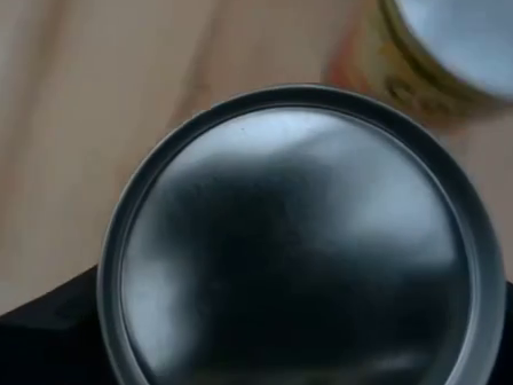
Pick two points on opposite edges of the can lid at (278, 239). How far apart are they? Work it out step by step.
Real size: about 6.7 cm
Endpoints: (107, 239), (495, 239)
Apparent size = 495 - 107 = 388 px
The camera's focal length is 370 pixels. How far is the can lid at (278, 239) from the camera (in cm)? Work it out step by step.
Distance = focal length * real size / apparent size = 370 * 6.7 / 388 = 6.4 cm
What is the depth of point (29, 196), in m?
0.190
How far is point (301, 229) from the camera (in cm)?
6.5
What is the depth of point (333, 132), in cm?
6.8
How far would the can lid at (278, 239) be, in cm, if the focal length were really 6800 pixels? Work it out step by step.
Distance = focal length * real size / apparent size = 6800 * 6.7 / 388 = 117.4 cm
